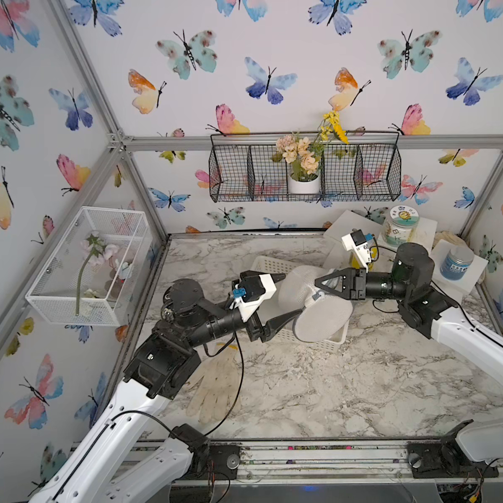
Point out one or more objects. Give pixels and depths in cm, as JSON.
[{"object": "blue granule jar", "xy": [453, 266], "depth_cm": 86.2}, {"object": "green lidded glass jar", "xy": [403, 218], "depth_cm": 83.6}, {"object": "white pot with flowers", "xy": [301, 154], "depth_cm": 82.4}, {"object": "pink artificial rose", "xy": [94, 250], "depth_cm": 75.6}]
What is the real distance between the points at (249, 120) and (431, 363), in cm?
88.3
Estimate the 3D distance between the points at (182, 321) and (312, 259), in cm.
75.3
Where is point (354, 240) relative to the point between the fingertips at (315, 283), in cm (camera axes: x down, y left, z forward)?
-9.1, -8.0, -0.9
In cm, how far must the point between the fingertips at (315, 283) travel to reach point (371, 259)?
12.9
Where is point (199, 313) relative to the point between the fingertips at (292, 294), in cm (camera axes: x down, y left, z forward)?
1.8, 13.5, -12.1
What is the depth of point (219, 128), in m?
0.957
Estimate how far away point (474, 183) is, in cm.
109.4
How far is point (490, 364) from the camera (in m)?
0.495
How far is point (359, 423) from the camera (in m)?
0.813
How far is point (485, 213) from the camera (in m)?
1.148
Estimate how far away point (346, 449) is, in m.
0.779
